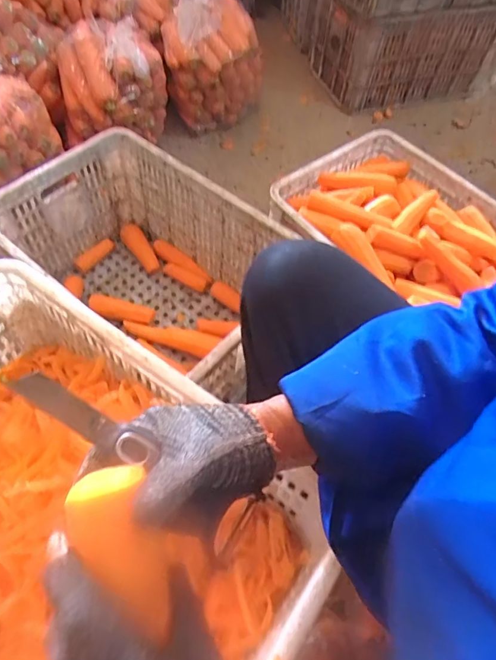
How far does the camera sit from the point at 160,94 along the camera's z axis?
1.20 metres

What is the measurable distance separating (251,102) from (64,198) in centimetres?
74.0

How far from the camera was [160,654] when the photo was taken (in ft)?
0.84

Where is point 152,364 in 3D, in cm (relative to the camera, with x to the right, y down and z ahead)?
(-12.4, 4.4, 59.4)

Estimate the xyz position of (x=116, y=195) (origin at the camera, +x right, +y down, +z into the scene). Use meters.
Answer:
(-0.304, -0.312, 1.039)

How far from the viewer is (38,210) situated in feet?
2.96

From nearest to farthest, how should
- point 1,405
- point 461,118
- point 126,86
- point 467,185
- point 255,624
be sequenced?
point 255,624, point 1,405, point 467,185, point 126,86, point 461,118

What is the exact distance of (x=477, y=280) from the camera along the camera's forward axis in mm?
794

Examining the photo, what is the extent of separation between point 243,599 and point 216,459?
0.38 m

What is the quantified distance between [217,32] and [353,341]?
1.14 metres

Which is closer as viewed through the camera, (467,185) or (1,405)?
(1,405)

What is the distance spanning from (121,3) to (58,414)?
4.437 ft

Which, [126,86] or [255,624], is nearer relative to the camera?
[255,624]

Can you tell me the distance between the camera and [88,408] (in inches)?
12.71

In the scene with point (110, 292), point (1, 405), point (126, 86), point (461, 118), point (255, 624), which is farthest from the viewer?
point (461, 118)

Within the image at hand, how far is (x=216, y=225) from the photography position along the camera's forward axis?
0.91 m

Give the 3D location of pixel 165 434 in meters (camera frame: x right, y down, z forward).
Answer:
(-0.057, 0.072, 0.318)

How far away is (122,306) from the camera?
964mm

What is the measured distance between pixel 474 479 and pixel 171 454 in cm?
17.7

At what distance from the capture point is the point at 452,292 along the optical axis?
791 millimetres

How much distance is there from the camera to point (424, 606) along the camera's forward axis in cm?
27.7

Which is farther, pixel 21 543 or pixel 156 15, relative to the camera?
pixel 156 15

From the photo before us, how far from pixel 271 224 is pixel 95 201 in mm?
467
